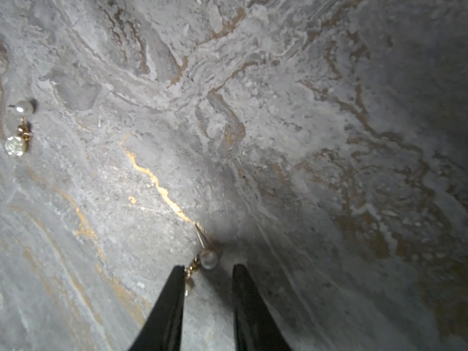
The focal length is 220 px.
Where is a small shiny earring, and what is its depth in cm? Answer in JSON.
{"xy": [16, 145], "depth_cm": 12.3}
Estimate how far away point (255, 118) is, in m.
0.10
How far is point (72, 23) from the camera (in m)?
0.12
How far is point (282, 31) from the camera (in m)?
0.10
